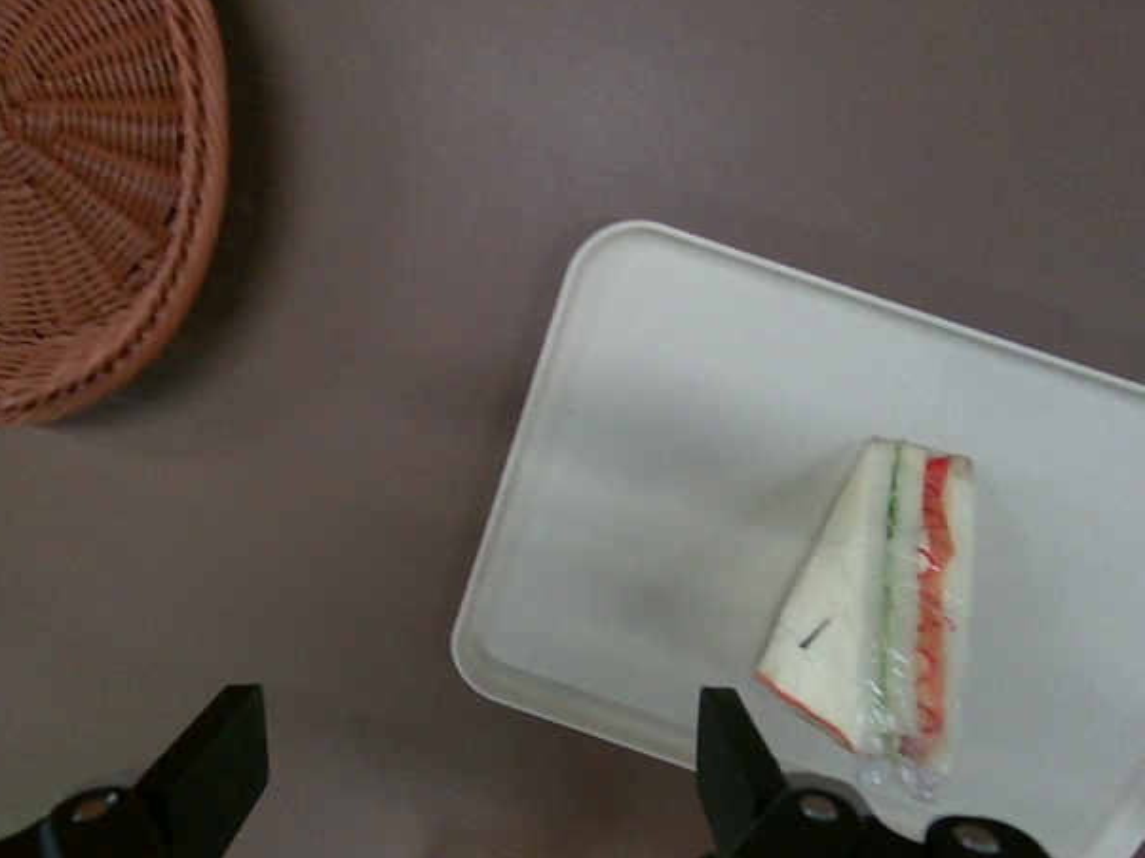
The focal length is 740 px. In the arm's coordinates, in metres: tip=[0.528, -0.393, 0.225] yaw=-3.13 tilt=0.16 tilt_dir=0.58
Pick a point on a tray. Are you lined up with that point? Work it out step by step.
Tray: at (690, 450)
Spot straight below the gripper: (575, 454)
Gap right in the picture ≈ 0.057 m
Gap up in the picture ≈ 0.003 m
Picture right, in the arm's axes = (cos(yaw), sin(yaw)) = (cos(-3.13), sin(-3.13)) = (-1.000, -0.012)
Picture up, in the arm's axes = (-sin(yaw), cos(yaw)) = (0.012, -1.000)
Move = gap right × picture right + gap up × picture up = 0.057 × (-1.000, -0.012) + 0.003 × (0.012, -1.000) = (-0.057, -0.004) m
Target = tip + move = (0.528, -0.393) + (-0.057, -0.004) = (0.471, -0.397) m
Distance to move = √((-0.057)² + (-0.004)²) = 0.057 m
Lined up (within 0.02 m)? 0.057 ≥ 0.02, so no
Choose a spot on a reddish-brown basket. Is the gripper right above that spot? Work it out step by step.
Reddish-brown basket: at (44, 204)
Spot straight below the gripper: (575, 454)
Gap right in the picture ≈ -0.264 m
Gap up in the picture ≈ 0.125 m
Picture right, in the arm's axes = (cos(yaw), sin(yaw)) = (cos(-3.13), sin(-3.13)) = (-1.000, -0.012)
Picture up, in the arm's axes = (-sin(yaw), cos(yaw)) = (0.012, -1.000)
Move = gap right × picture right + gap up × picture up = -0.264 × (-1.000, -0.012) + 0.125 × (0.012, -1.000) = (0.266, -0.122) m
Target = tip + move = (0.528, -0.393) + (0.266, -0.122) = (0.794, -0.515) m
Distance to move = √(0.266² + (-0.122)²) = 0.293 m
Lined up (within 0.02 m)? 0.293 ≥ 0.02, so no
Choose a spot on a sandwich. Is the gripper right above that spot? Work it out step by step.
Sandwich: at (880, 602)
Spot straight below the gripper: (575, 454)
Gap right in the picture ≈ 0.134 m
Gap up in the picture ≈ -0.044 m
Picture right, in the arm's axes = (cos(yaw), sin(yaw)) = (cos(-3.13), sin(-3.13)) = (-1.000, -0.012)
Picture up, in the arm's axes = (-sin(yaw), cos(yaw)) = (0.012, -1.000)
Move = gap right × picture right + gap up × picture up = 0.134 × (-1.000, -0.012) + (-0.044) × (0.012, -1.000) = (-0.135, 0.042) m
Target = tip + move = (0.528, -0.393) + (-0.135, 0.042) = (0.393, -0.351) m
Distance to move = √((-0.135)² + 0.042²) = 0.141 m
Lined up (within 0.02 m)? 0.141 ≥ 0.02, so no
